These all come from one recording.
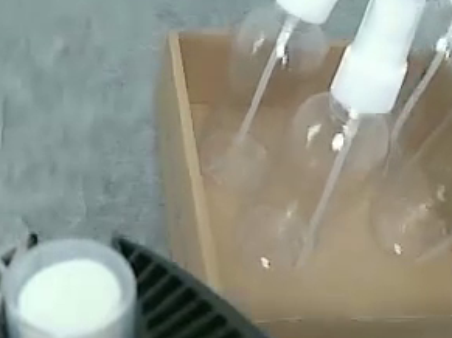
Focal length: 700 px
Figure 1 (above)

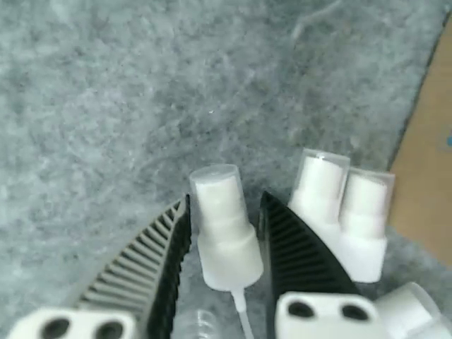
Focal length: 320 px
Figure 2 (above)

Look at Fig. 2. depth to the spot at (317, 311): 75 millimetres
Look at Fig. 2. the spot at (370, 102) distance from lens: 126 millimetres
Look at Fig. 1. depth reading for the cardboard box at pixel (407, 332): 310 millimetres
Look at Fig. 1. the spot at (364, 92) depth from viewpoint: 283 millimetres
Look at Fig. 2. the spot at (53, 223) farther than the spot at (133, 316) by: 55 millimetres
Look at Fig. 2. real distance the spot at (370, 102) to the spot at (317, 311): 86 millimetres
